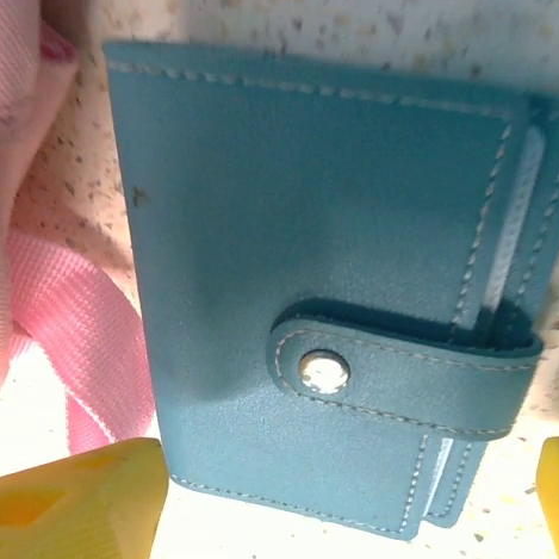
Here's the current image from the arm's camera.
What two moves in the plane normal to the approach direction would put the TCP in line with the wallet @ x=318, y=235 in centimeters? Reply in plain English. The move is 0.6 cm left and 4.5 cm up.
